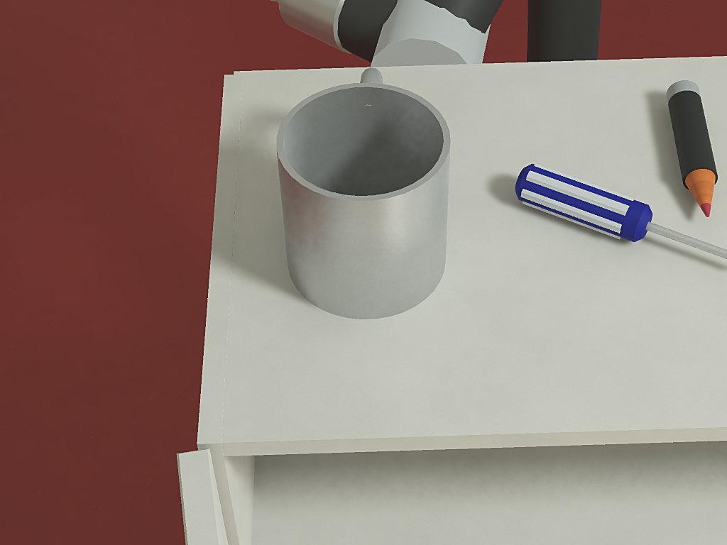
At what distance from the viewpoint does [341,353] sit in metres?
0.58

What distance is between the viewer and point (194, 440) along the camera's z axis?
2275 mm

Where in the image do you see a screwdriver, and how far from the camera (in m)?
[595,206], 0.610 m

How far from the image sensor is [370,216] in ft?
1.77

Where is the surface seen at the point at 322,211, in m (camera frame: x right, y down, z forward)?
(-0.017, -0.026, 0.543)

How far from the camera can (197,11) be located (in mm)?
3099

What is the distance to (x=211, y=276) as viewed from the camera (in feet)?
2.00

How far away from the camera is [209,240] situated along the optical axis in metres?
2.60

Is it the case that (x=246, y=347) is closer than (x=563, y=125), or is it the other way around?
(x=246, y=347)

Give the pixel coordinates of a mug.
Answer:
[365, 233]

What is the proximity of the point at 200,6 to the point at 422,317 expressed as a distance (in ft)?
8.67

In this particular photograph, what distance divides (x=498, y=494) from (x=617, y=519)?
6.3 cm

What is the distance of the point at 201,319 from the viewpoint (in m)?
2.46

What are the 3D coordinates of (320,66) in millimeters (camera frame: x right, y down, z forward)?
(-98, -473, 2953)

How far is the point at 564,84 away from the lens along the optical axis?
2.283ft

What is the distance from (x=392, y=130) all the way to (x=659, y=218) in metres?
0.14

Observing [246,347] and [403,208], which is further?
[246,347]

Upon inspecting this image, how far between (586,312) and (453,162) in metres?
0.12

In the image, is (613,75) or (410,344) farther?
(613,75)
